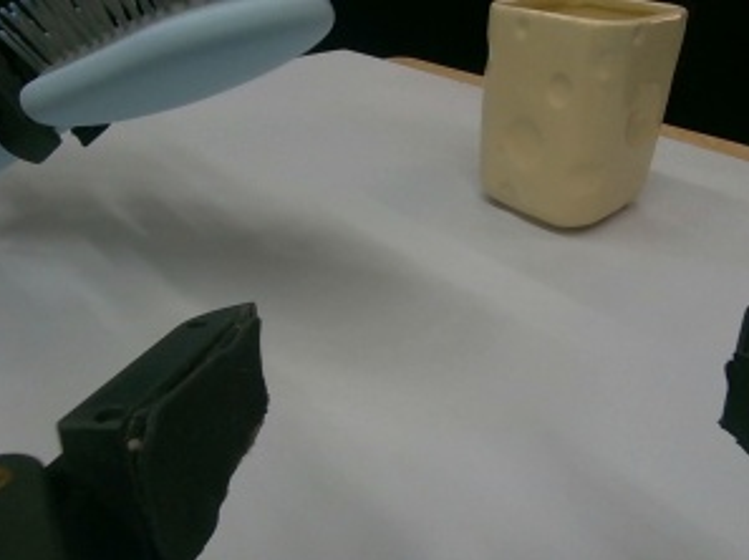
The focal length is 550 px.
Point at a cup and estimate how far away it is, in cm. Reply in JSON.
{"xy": [573, 107], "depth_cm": 27.3}
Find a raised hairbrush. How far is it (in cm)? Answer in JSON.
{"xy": [155, 59], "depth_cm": 17.9}
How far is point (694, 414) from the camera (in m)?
0.206
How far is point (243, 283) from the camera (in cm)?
27.1
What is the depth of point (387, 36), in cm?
89.3
